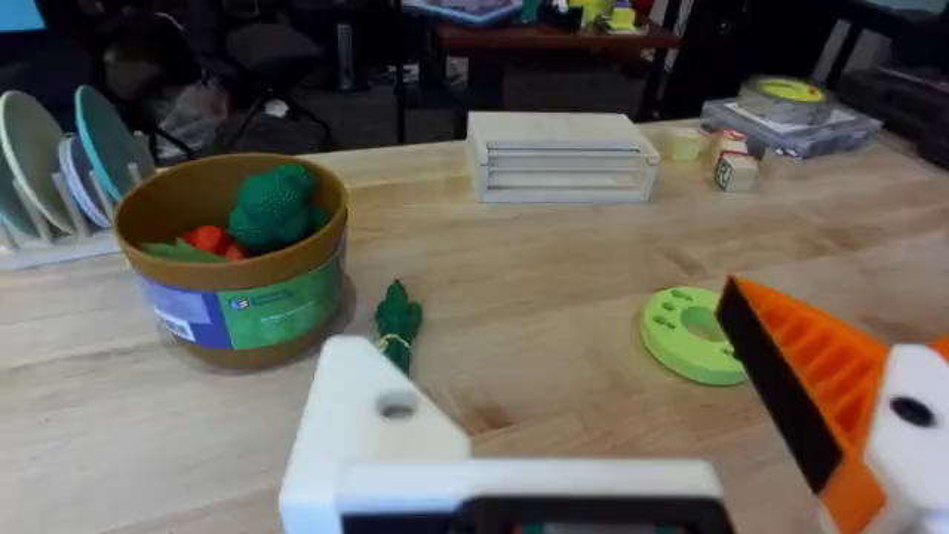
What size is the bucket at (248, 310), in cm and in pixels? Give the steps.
Physical size ≈ 15.4 cm
Opposite edges: (230, 155), (230, 367)
Size in the image = 367 - 155 = 212 px
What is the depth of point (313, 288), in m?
0.342
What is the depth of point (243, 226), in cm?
35.5
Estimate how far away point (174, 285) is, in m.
0.303
